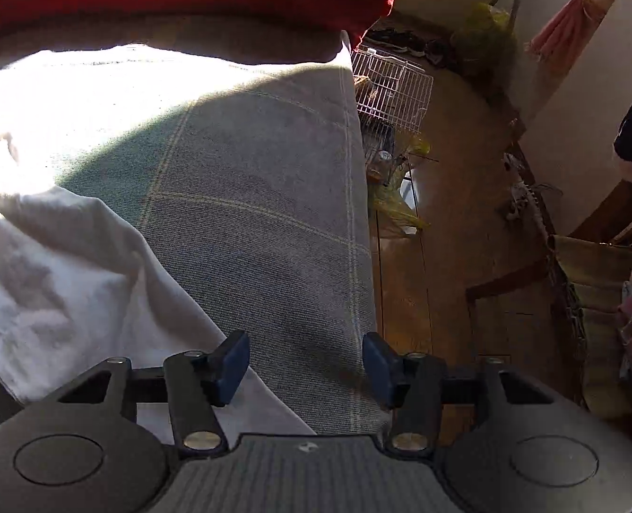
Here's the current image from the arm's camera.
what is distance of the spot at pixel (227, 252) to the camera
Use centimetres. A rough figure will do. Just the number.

23

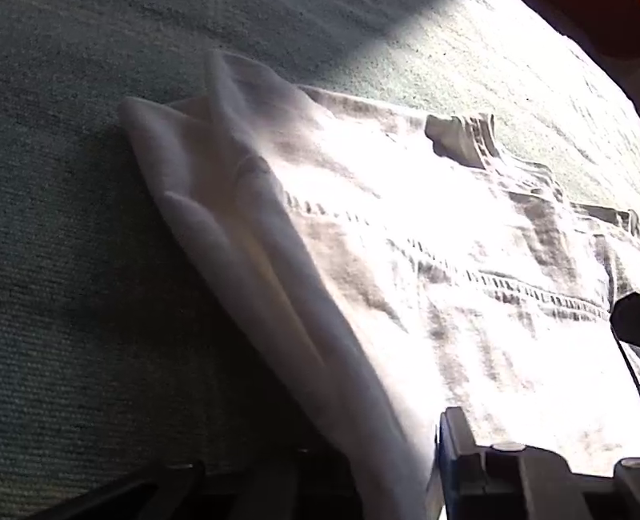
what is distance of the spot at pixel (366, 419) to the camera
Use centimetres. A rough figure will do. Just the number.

11

